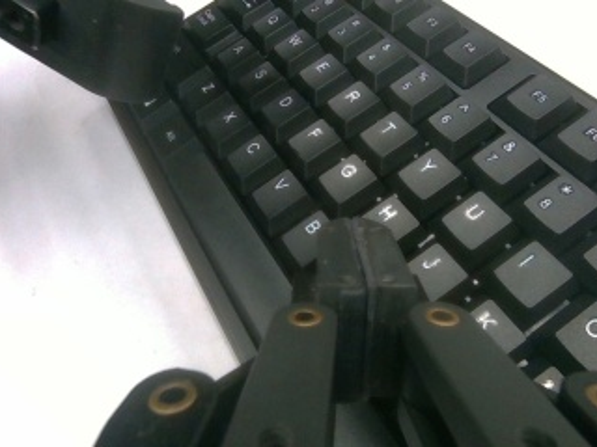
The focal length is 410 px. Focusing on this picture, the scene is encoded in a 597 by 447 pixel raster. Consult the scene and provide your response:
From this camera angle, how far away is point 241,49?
0.16 meters

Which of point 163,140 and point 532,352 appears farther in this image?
point 163,140

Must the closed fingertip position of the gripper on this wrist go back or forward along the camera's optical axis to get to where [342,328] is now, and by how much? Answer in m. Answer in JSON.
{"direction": "back", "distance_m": 0.040}

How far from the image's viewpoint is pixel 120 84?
0.266 feet

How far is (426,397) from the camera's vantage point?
62 millimetres

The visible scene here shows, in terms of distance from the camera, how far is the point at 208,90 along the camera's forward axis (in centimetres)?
15.6

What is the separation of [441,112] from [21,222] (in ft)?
0.56

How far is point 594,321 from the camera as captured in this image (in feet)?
0.29

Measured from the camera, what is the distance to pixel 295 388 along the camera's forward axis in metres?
0.05

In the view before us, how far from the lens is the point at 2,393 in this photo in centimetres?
13.9

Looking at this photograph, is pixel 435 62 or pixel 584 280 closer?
pixel 584 280

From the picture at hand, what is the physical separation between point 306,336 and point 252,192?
0.243ft

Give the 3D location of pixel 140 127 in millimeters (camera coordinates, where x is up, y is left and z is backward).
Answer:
(37, 60, -158)

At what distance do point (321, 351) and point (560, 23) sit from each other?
17.3 cm

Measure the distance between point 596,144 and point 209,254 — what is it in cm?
11.4

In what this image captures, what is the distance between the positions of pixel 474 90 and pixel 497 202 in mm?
41

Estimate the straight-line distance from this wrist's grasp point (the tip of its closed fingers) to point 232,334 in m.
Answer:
0.04

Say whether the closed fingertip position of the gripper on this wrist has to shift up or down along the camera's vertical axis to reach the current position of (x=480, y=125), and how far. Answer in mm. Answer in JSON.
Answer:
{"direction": "up", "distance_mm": 36}

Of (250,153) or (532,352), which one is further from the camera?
(250,153)

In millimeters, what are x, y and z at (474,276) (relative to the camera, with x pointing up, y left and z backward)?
(-14, -46, -104)

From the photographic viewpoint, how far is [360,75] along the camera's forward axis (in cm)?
14.3

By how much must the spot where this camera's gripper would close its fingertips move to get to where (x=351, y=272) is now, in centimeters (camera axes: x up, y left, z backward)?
(-0.3, 0.3, 3.6)

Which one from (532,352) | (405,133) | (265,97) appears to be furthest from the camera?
(265,97)

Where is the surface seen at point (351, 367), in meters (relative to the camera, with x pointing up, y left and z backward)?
(-0.026, -0.010, -0.073)

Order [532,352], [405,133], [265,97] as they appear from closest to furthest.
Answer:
[532,352] < [405,133] < [265,97]

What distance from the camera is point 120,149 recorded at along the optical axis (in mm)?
178

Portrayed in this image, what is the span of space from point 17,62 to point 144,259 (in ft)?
0.52
